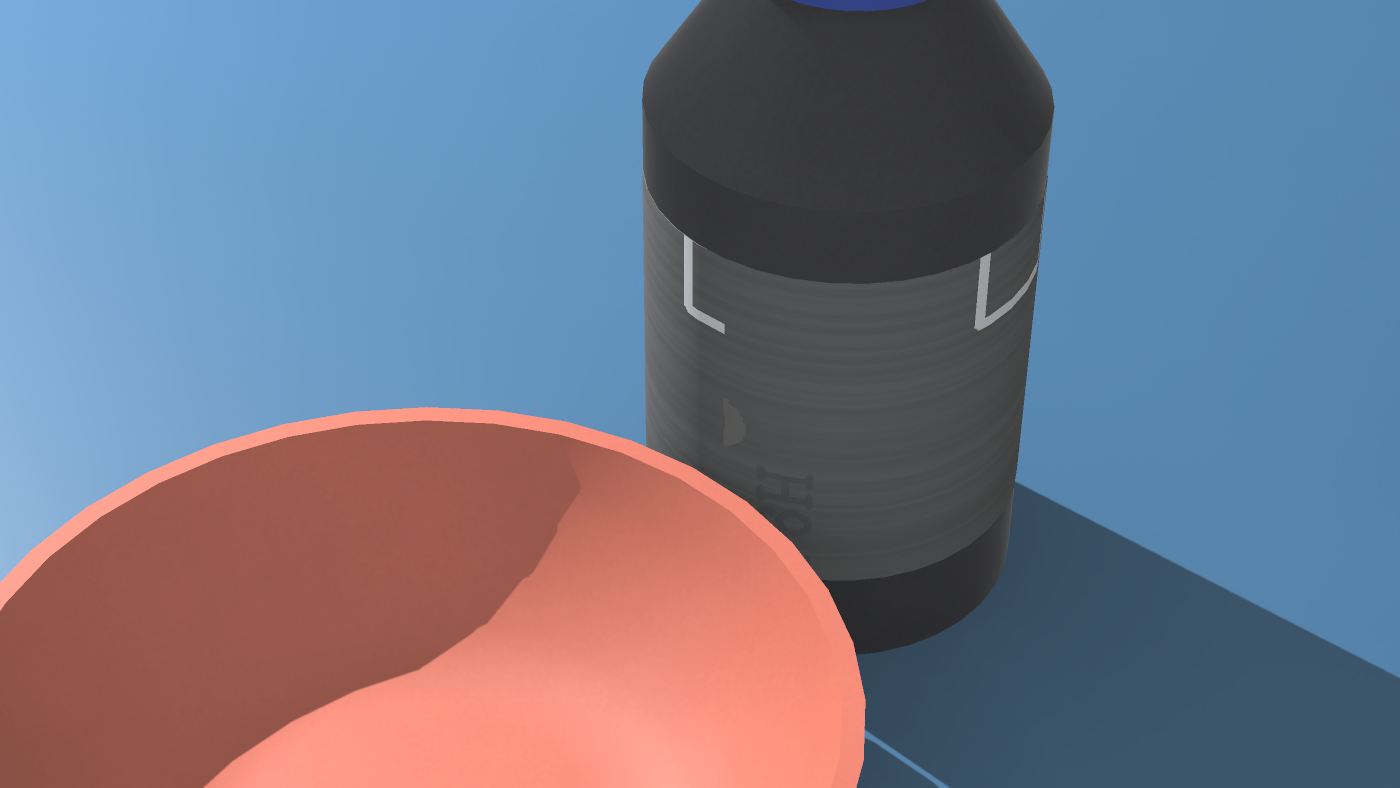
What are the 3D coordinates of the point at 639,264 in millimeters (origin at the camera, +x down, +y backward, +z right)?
(-23, -451, -11)

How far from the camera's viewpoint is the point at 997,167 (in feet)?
1.090

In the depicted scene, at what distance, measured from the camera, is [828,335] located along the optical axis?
0.339 meters

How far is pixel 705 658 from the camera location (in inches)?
14.03

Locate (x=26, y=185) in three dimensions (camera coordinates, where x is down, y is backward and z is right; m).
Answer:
(-0.038, -0.469, -0.122)

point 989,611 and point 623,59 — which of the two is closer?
point 989,611

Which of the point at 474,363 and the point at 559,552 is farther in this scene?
the point at 474,363

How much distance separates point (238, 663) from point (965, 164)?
0.124m

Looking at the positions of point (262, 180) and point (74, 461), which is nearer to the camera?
point (74, 461)

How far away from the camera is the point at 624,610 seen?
1.200ft

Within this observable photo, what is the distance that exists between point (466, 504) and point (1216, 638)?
0.111 meters

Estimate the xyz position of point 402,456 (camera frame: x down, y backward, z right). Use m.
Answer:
(0.009, -0.373, -0.043)

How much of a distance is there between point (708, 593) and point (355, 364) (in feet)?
0.317

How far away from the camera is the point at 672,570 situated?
363mm

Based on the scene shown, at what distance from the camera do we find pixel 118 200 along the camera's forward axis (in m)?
0.465

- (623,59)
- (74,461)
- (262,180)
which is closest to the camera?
(74,461)

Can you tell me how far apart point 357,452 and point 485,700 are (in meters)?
0.040

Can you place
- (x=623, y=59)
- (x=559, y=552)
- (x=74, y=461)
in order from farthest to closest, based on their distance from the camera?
(x=623, y=59) → (x=74, y=461) → (x=559, y=552)

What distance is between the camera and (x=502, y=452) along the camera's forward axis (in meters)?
0.372

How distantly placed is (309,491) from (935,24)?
114 millimetres

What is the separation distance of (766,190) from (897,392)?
36 mm

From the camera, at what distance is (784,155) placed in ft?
1.074

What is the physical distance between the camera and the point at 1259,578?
389 mm
